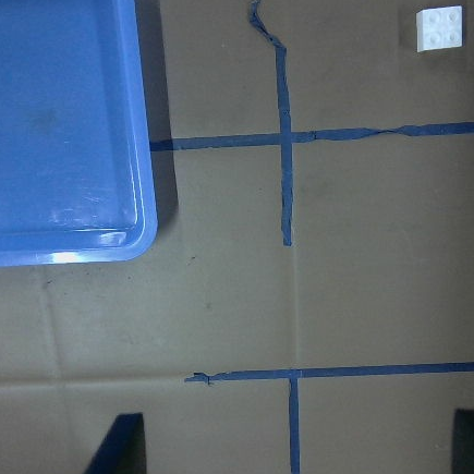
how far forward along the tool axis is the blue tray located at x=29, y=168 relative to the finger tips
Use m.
0.319 metres
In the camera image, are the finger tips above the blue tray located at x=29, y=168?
No
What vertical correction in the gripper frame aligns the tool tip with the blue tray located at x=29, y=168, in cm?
Up by 9.6 centimetres
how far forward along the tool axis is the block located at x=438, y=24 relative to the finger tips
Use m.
0.271 metres
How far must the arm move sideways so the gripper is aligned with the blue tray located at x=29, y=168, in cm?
Left by 22.5 centimetres
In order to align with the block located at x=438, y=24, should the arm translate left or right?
Right
